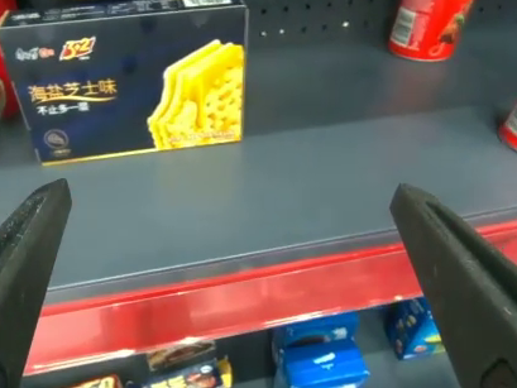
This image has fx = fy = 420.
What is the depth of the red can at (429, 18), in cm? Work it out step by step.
Real size ≈ 6.3 cm
Endpoints: (400, 9), (461, 28)
Size in pixels = √((461 − 400)² + (28 − 9)²) = 64 px
Depth = focal length × real size / size in pixels = 420 × 6.3 / 64 = 41.3 cm
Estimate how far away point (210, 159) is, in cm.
32.3
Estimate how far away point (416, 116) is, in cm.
36.1
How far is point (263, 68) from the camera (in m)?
0.43
